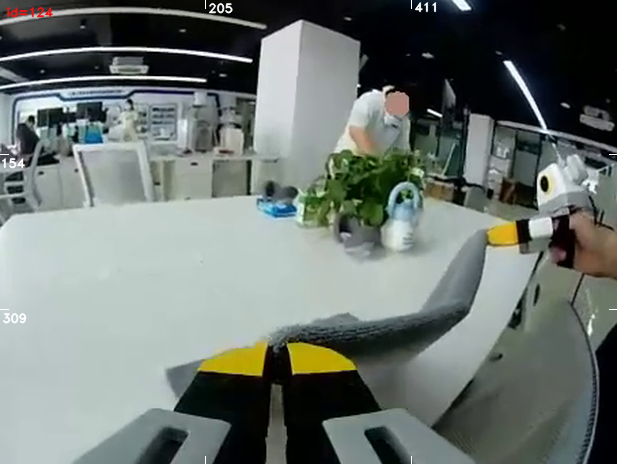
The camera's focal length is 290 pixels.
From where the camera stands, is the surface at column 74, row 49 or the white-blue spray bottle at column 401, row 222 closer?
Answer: white-blue spray bottle at column 401, row 222
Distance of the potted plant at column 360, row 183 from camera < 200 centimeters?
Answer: Yes
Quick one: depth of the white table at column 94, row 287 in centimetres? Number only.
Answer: 46.8
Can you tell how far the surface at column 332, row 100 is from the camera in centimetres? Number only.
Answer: 354.4
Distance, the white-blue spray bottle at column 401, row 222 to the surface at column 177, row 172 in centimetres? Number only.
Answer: 244.4
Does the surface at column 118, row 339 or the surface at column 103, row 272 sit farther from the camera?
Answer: surface at column 103, row 272
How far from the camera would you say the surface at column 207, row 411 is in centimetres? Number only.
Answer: 6.3
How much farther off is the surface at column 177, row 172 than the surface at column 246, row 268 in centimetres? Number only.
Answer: 195.0
